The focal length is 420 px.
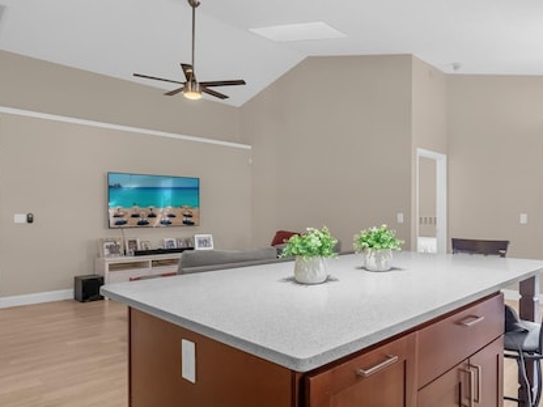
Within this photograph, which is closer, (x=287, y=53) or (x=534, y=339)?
(x=534, y=339)

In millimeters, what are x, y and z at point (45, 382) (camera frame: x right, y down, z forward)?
(-1562, 1262, 3168)

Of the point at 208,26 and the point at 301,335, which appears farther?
the point at 208,26

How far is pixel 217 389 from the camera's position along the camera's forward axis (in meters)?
1.21

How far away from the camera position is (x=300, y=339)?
3.35 feet

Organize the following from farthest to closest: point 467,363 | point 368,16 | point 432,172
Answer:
point 432,172, point 368,16, point 467,363

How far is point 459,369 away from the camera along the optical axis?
4.75ft

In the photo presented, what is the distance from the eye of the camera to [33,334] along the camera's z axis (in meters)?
4.42

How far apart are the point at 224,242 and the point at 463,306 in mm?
6405

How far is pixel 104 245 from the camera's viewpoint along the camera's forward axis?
20.7ft

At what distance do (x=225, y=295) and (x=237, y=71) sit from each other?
5.93 metres

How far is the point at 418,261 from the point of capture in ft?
8.21

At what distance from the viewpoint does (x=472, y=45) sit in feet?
14.4

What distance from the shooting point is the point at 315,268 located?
5.88 feet

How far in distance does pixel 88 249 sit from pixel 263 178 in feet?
9.75

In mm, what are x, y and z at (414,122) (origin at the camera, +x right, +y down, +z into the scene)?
(1884, -1066, 5336)

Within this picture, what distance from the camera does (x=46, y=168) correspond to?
5.97 meters

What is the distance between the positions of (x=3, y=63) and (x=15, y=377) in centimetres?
439

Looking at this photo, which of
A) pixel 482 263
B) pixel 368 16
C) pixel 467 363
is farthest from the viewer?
pixel 368 16

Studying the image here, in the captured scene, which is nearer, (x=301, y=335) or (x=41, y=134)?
(x=301, y=335)

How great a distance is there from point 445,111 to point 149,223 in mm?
4819

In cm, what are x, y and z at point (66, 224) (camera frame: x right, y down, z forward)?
(-274, 29, 616)

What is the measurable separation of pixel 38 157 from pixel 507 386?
19.3ft
